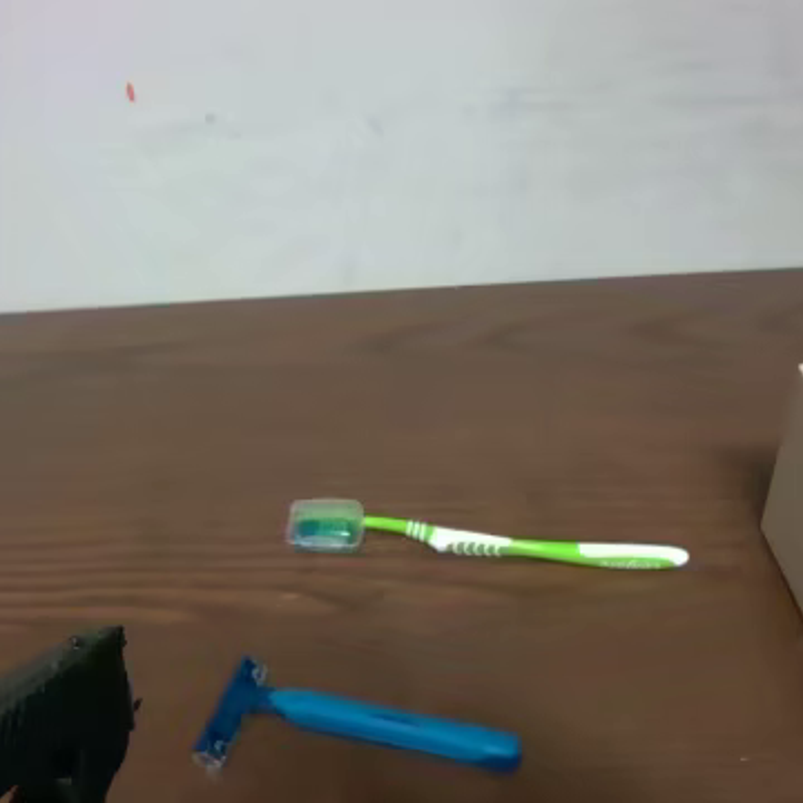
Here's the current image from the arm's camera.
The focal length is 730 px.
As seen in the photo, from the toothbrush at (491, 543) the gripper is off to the left.
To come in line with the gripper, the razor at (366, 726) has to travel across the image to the right.
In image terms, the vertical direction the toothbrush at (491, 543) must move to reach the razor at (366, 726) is down.
